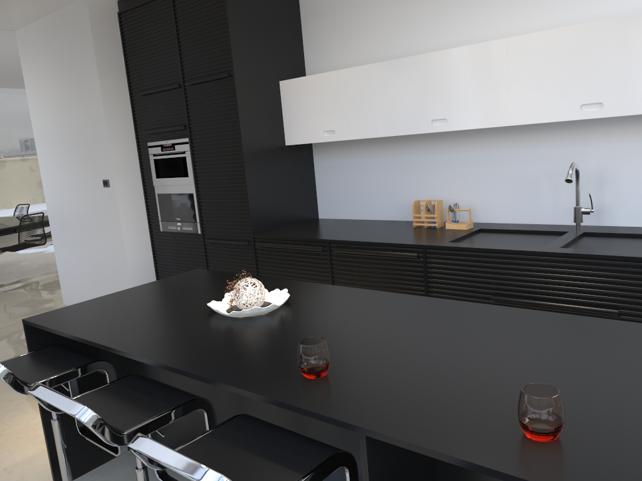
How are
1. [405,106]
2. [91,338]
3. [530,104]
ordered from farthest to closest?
[405,106], [530,104], [91,338]

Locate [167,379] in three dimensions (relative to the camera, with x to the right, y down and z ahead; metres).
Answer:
(-0.68, 0.61, 2.45)

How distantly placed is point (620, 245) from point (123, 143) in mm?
4051

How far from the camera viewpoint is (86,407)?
1572 millimetres

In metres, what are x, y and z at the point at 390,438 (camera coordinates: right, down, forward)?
(0.16, 0.45, 1.27)

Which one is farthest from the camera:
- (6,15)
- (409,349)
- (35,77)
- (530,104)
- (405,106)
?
(35,77)

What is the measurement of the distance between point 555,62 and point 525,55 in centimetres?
18

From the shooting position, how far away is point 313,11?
4.57 meters

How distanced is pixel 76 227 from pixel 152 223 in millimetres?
972

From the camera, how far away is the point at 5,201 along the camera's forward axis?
37.5ft

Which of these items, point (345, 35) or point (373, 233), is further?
point (345, 35)

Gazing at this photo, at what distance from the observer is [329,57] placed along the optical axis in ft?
14.9

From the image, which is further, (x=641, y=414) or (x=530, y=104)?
(x=530, y=104)

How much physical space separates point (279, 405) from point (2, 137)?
1166 centimetres

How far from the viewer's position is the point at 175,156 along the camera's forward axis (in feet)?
15.5

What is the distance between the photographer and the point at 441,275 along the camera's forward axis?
132 inches

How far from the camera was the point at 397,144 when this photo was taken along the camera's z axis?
4.30 metres

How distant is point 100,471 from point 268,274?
1.91 metres

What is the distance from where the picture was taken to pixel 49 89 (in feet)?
17.8

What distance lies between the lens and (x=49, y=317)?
2.53 meters

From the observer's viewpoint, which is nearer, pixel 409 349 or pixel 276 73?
pixel 409 349

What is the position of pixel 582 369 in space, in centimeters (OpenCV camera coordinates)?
(72, 35, 152)

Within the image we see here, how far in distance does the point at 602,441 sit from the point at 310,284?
1.66 m
